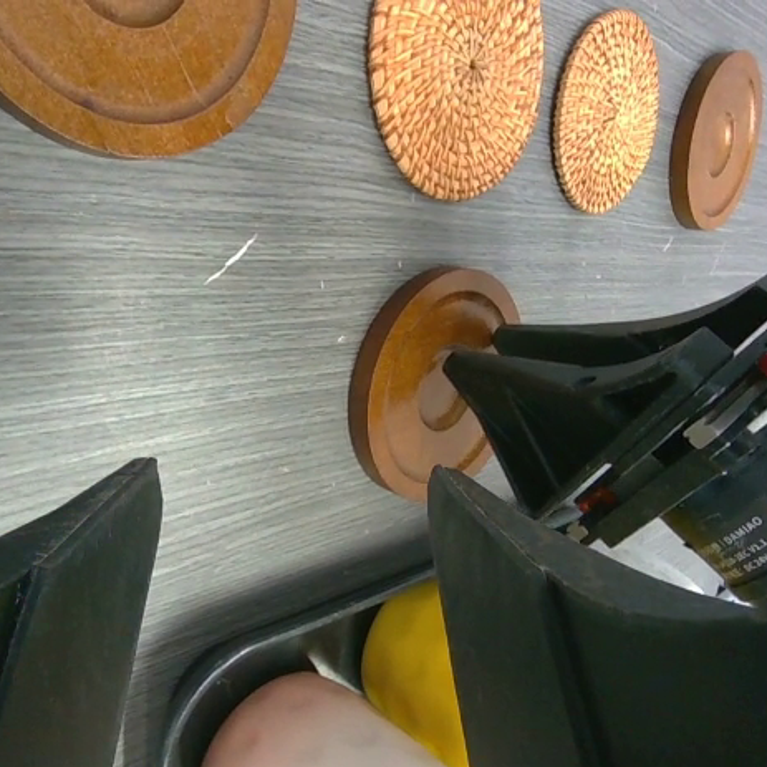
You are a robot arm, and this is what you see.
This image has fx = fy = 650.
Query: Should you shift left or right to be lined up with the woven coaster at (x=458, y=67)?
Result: right
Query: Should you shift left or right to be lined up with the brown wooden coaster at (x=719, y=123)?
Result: right
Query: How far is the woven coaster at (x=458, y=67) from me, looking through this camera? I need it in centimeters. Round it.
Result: around 26cm
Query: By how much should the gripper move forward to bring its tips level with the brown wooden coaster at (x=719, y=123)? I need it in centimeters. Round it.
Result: around 32cm
